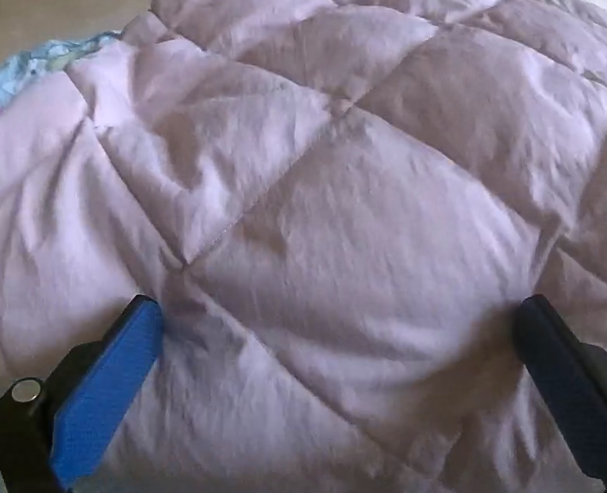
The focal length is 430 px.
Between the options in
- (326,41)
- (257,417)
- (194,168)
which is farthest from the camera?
(326,41)

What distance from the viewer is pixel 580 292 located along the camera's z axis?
10.0cm

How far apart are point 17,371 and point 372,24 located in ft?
0.602

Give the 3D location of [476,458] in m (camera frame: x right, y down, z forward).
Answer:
(0.043, 0.057, 0.095)

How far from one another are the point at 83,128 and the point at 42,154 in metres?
0.019

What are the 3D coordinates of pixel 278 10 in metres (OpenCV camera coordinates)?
(-0.014, -0.115, 0.187)

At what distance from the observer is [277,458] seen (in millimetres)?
102

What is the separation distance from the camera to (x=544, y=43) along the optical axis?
13.9 centimetres

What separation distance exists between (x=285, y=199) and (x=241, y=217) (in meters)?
0.013

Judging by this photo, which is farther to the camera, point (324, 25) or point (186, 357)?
point (324, 25)

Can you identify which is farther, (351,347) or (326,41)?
(326,41)

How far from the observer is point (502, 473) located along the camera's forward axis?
9.2 centimetres

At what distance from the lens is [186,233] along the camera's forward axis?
4.56 inches

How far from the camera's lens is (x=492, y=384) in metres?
0.101

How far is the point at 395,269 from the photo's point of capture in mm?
104

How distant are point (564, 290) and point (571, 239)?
15 mm

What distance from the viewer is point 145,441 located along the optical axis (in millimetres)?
104

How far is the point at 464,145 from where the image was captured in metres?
0.117

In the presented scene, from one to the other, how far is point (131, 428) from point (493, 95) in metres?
0.147

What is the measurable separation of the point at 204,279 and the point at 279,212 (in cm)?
2.7

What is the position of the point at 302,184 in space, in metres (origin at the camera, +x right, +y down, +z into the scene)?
(0.000, -0.017, 0.117)

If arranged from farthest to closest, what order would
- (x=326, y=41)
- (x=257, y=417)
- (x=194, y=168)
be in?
(x=326, y=41) → (x=194, y=168) → (x=257, y=417)

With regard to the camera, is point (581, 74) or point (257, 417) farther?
point (581, 74)
